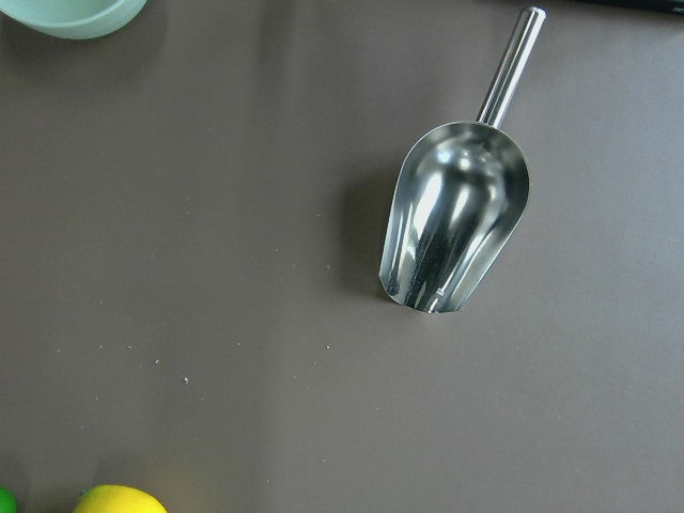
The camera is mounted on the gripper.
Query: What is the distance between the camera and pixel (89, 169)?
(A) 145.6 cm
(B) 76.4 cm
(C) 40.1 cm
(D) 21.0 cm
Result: C
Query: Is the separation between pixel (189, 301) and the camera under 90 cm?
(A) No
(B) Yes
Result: B
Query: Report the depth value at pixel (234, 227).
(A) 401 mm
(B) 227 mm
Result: A
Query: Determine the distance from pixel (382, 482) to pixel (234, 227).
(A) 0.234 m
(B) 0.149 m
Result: A
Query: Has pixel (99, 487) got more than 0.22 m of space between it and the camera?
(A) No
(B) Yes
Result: B
